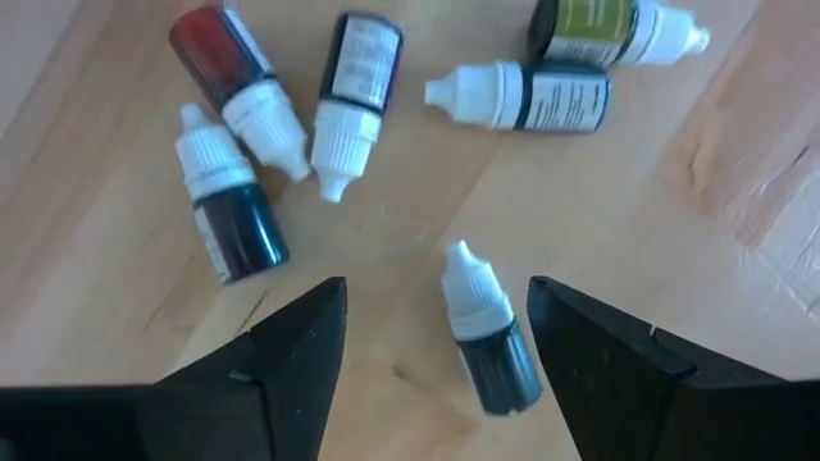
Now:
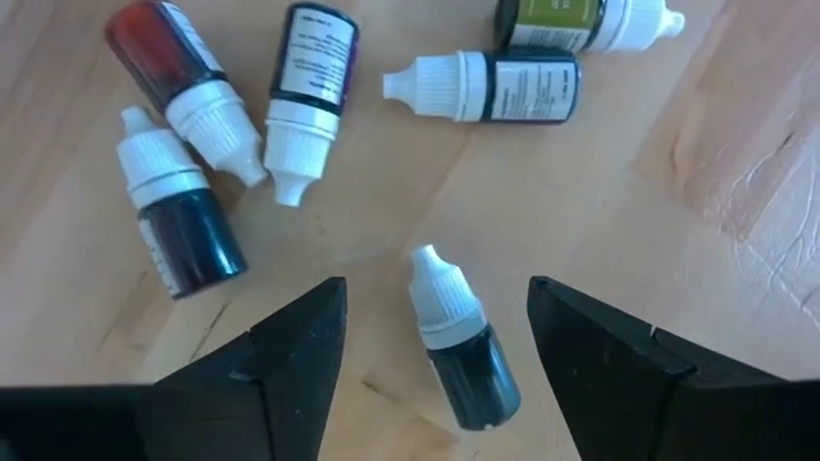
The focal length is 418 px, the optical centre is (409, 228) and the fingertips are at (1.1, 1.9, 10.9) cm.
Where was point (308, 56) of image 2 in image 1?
[357, 64]
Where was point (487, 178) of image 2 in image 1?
[516, 181]
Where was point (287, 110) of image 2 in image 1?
[335, 113]
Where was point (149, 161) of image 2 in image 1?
[205, 157]
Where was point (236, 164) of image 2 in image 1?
[284, 161]
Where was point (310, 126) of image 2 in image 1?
[356, 128]
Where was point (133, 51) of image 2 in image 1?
[195, 53]
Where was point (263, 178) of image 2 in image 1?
[308, 174]
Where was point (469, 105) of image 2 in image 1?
[505, 113]
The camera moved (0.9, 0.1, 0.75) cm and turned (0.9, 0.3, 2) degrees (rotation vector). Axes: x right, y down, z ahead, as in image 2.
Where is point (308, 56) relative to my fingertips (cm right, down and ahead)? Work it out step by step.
In image 1: (357, 64)
Lens distortion: small
With the camera's turn undone = (357, 64) rotated by (-0.9, -0.3, -2) degrees = (350, 73)
Disparity in x = 350 - 308 = 42 px
Pixels from centre = 350 - 409 = -59 px
Depth = (focal length * move right - pixels from centre * move ahead) / disparity = (418 * 0.9 - (-59) * 0.75) / 42 = (376.2 - (-44.25)) / 42 = 420.45 / 42 = 10.0 cm
Right of the camera = (x - centre x) * depth / focal length = (308 - 409) * 10.0 / 418 = -2.4 cm
Down from the camera = (y - centre y) * depth / focal length = (56 - 228) * 10.0 / 418 = -4.1 cm
Offset = (right, down, depth) - fingertips = (-2.4, -4.1, 10.0) - (1.1, 1.9, 10.9) = (-3.5, -6.0, -0.9) cm
Would the fingertips close on that exact spot? no
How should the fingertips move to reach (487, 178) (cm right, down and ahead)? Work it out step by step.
In image 1: (516, 181)
Lens distortion: small
With the camera's turn undone = (516, 181) rotated by (-0.9, -0.3, -2) degrees = (512, 184)
Disparity in x = 512 - 487 = 25 px
Pixels from centre = 512 - 409 = 103 px
Depth = (focal length * move right - pixels from centre * move ahead) / disparity = (418 * 0.9 - 103 * 0.75) / 25 = (376.2 - 77.25) / 25 = 298.95 / 25 = 12.0 cm
Right of the camera = (x - centre x) * depth / focal length = (487 - 409) * 12.0 / 418 = 2.2 cm
Down from the camera = (y - centre y) * depth / focal length = (178 - 228) * 12.0 / 418 = -1.4 cm
Offset = (right, down, depth) - fingertips = (2.2, -1.4, 12.0) - (1.1, 1.9, 10.9) = (1.1, -3.3, 1.1) cm
Would the fingertips close on that exact spot? no
